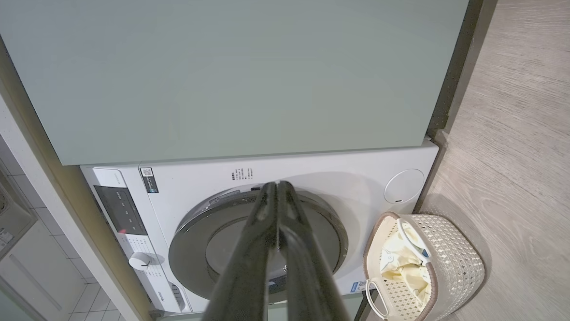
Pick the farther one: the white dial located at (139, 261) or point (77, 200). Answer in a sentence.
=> Comparing point (77, 200) and the white dial located at (139, 261), the more distant object is the white dial located at (139, 261).
